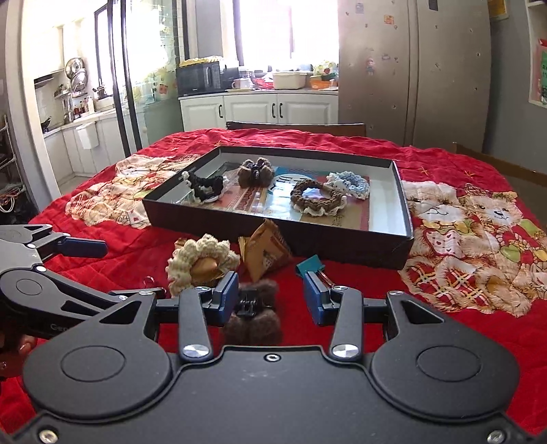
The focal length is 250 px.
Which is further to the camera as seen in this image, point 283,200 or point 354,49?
point 354,49

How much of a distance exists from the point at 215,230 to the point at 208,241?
0.069m

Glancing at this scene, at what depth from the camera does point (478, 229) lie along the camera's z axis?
272mm

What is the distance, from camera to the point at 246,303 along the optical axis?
18.4 cm

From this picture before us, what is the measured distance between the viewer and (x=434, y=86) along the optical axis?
104.5 centimetres

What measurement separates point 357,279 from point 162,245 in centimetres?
22.3

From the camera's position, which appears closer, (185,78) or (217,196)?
(217,196)

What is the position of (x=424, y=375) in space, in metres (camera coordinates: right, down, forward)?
(0.034, 0.036, 0.041)

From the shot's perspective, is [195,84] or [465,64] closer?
[465,64]

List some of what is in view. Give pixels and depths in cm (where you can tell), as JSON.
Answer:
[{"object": "black shallow box", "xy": [336, 248], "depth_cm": 24.1}, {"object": "red teddy-bear quilt", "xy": [461, 239], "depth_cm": 25.0}, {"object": "tan packet", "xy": [266, 252], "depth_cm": 23.0}, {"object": "cream scrunchie", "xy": [201, 259], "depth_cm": 21.0}, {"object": "teal binder clip", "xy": [309, 267]}, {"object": "furry brown hair clip", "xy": [254, 316], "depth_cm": 17.4}]

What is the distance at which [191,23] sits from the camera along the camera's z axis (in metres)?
1.883

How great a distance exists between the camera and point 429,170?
0.441m

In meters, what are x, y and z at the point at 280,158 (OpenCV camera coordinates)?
(0.014, -0.101, 0.445)

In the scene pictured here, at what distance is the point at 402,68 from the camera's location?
106.7 centimetres

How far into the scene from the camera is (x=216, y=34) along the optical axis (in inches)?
76.32

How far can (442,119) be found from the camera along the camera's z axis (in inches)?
43.90

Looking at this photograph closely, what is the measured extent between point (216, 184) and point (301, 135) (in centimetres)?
32.9

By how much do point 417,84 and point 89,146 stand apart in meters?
3.136
